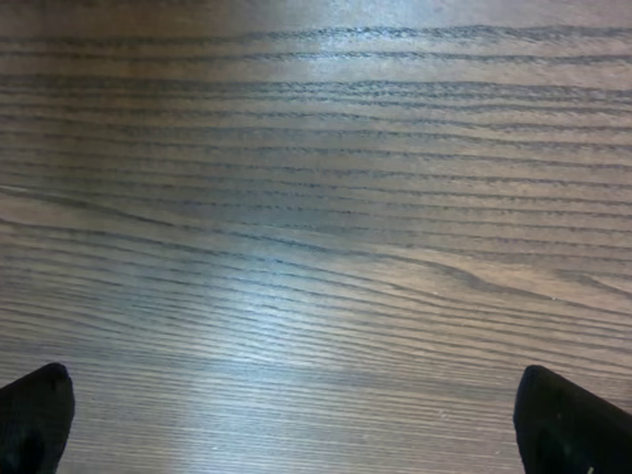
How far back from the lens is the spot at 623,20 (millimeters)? 151 millimeters.
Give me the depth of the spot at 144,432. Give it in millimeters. 217 millimeters.
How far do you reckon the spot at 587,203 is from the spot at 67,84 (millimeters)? 204 millimeters.
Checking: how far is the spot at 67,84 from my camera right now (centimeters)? 13.8 centimeters.
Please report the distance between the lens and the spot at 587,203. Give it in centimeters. 18.3 centimeters.
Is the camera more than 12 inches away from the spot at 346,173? No.
